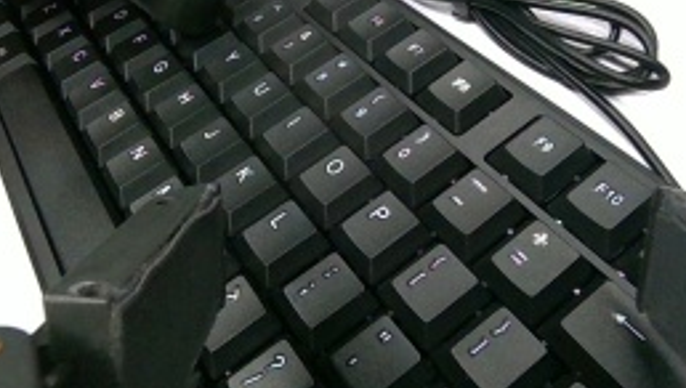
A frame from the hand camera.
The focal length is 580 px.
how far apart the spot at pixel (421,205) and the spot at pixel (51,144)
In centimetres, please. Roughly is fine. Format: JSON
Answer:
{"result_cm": 11}
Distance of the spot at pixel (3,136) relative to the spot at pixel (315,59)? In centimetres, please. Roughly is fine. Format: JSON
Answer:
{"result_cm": 10}
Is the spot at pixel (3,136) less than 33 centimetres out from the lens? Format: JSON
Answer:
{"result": true}
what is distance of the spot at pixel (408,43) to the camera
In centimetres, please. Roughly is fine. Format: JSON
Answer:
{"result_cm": 16}
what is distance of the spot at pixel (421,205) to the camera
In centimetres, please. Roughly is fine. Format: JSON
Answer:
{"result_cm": 14}
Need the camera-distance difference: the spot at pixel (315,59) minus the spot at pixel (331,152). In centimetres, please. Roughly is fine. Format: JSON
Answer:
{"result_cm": 2}
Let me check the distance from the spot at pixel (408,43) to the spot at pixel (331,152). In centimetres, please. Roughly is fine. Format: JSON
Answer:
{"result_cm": 4}
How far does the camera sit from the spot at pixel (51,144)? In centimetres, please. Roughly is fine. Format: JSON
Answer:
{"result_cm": 17}
